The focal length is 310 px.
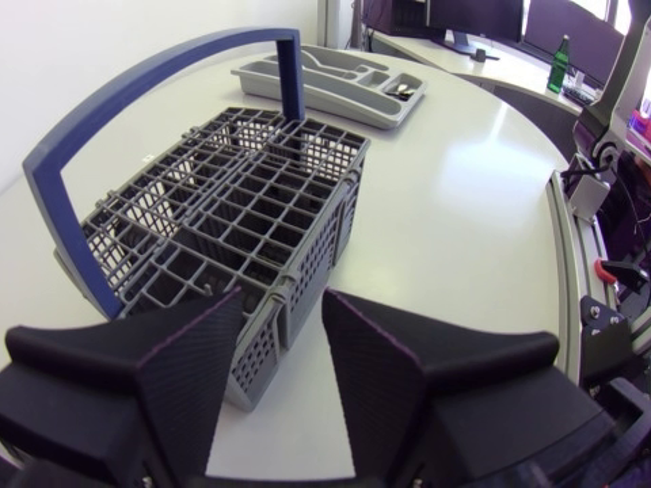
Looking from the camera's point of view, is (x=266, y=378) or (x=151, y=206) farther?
(x=266, y=378)

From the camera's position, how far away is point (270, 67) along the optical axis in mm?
578

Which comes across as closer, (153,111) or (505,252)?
(505,252)

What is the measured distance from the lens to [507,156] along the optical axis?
0.493 metres

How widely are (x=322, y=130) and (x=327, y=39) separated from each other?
2.829 feet

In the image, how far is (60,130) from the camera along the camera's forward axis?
2.85 inches

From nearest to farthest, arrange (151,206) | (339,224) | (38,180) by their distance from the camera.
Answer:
1. (38,180)
2. (151,206)
3. (339,224)

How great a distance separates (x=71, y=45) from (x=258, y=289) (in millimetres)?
662

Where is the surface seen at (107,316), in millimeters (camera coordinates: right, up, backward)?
(-105, -38, -120)

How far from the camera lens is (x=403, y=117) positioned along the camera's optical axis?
0.490 metres

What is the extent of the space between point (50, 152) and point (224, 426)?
21.6 cm

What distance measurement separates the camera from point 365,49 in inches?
52.07

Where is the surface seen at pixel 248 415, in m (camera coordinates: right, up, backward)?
(-0.054, -0.134, -0.207)

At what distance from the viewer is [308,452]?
0.631ft

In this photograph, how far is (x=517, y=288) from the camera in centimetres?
30.3

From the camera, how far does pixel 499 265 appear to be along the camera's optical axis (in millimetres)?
323

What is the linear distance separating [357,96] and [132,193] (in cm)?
47.3

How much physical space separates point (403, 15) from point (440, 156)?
108.1cm

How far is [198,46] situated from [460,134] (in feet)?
1.748

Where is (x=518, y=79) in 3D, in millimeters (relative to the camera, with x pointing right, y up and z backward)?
(854, 662, -980)

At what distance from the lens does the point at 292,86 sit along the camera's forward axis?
0.231 meters

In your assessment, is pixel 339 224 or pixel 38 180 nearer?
pixel 38 180

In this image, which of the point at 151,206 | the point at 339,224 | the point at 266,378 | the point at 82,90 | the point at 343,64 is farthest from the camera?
the point at 343,64
